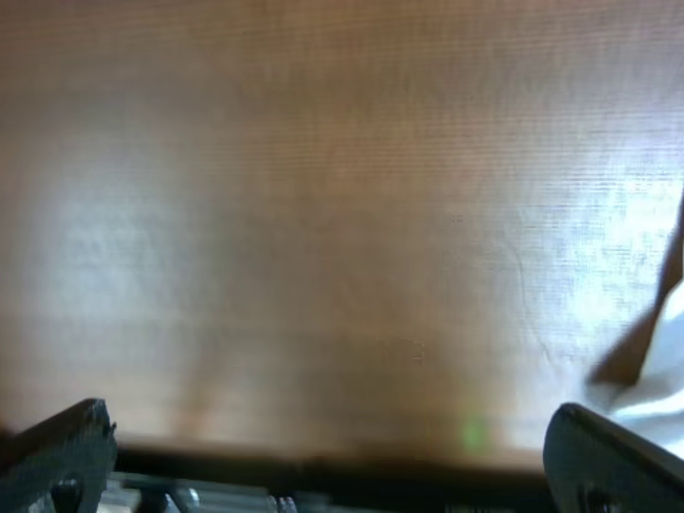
Q: If I'm looking through this camera, how far away is the spot at 71,251 in m? Just the number.
A: 0.249
Q: For this image, determine the depth of the spot at 629,128. (Unit: m) Just the number.
A: 0.172
Q: Please tell me whether the spot at 659,138 or the spot at 423,485 is farther from the camera.
A: spot at 423,485
Q: How far is the spot at 562,191 from where the picture was taken in m? Just the number.
A: 0.190
